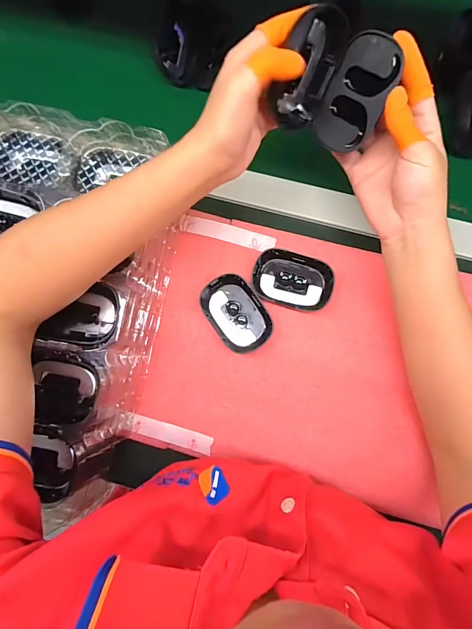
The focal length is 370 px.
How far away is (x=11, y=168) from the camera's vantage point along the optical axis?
0.394 metres

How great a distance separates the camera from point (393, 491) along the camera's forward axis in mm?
385

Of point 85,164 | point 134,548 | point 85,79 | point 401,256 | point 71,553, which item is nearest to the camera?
point 71,553

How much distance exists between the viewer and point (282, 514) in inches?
11.00

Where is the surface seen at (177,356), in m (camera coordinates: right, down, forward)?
(-0.066, 0.048, 0.422)

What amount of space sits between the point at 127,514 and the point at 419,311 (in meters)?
0.292

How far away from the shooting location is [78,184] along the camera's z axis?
0.388 metres

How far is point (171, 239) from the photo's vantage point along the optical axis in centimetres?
42.5

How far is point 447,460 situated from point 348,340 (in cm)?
14.5

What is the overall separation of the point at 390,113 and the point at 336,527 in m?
0.327

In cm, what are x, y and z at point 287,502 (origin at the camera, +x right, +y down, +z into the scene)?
(4.0, 14.7, 28.9)

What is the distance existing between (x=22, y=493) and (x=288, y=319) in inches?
11.36

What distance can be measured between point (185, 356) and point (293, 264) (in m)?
0.161

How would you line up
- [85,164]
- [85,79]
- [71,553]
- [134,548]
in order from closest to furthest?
1. [71,553]
2. [134,548]
3. [85,164]
4. [85,79]

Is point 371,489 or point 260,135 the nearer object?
point 260,135

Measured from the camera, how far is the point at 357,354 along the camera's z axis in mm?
411

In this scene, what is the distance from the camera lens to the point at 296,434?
1.321 ft

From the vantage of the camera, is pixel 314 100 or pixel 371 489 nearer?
pixel 314 100

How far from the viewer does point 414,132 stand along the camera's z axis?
0.298 meters

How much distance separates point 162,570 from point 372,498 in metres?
0.247

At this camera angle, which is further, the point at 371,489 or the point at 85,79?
the point at 85,79

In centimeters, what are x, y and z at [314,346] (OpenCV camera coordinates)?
(8.8, 3.6, 41.3)

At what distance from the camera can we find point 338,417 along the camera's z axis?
15.99 inches
